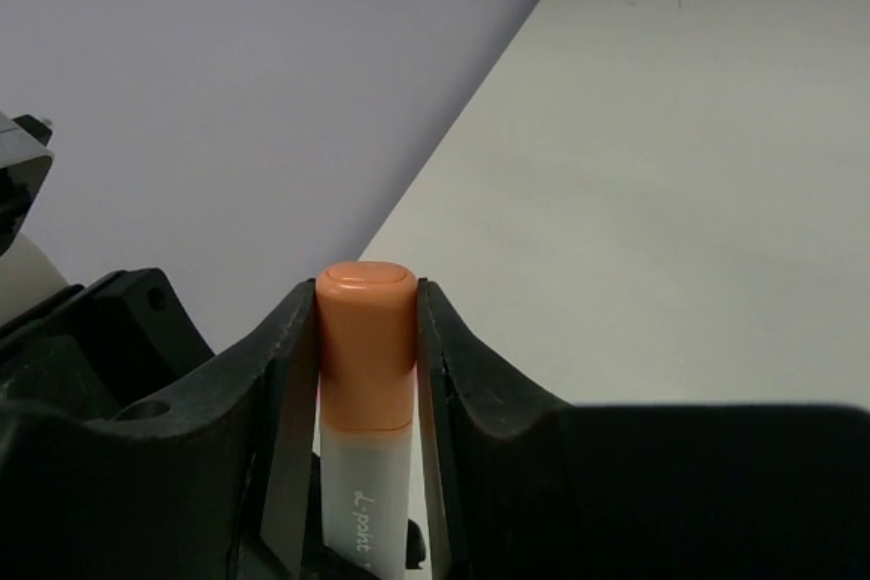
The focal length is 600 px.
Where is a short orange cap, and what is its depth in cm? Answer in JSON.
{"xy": [366, 299], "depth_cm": 13.1}
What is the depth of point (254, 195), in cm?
58.5
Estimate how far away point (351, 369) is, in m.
0.138
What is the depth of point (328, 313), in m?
0.133
